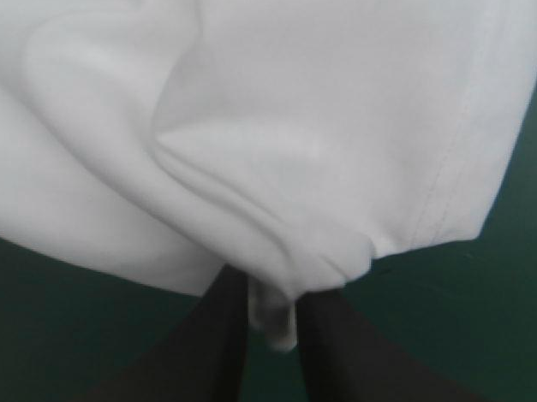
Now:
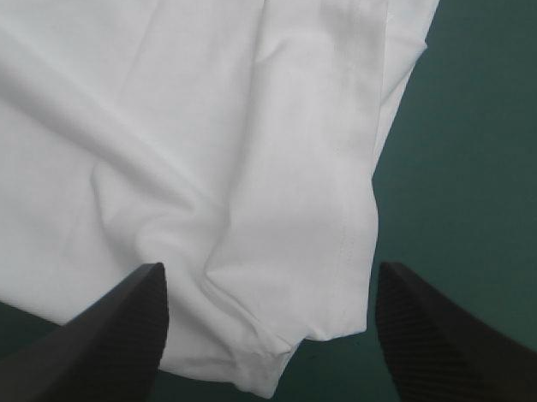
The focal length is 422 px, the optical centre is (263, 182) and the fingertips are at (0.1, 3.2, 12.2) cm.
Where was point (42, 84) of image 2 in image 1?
out of view
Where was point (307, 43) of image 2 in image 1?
out of view
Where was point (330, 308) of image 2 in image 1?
[419, 206]
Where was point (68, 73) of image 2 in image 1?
out of view
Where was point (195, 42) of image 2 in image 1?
out of view
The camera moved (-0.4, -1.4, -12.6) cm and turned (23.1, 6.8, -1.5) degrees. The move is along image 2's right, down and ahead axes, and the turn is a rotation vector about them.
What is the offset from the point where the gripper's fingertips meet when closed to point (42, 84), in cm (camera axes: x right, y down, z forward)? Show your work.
Same point in image 1: out of view, so can't triangulate
Depth by eye: about 26.1 cm
Right of the camera: about -13.5 cm
Down from the camera: about -6.0 cm
From the fingertips = (right, down, depth) - fingertips = (-13.5, -6.0, 26.1) - (0.1, 3.2, 12.2) = (-13.6, -9.2, 13.9) cm
Is that point where the fingertips would close? no
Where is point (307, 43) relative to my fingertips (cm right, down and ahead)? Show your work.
Same point in image 1: out of view, so can't triangulate
Depth by eye: about 25.7 cm
Right of the camera = (x - centre x) * depth / focal length = (307 - 263) * 25.7 / 422 = 2.7 cm
Down from the camera = (y - centre y) * depth / focal length = (43 - 182) * 25.7 / 422 = -8.5 cm
From the fingertips = (right, down, depth) - fingertips = (2.7, -8.5, 25.7) - (0.1, 3.2, 12.2) = (2.6, -11.7, 13.5) cm
Is that point where the fingertips would close? no
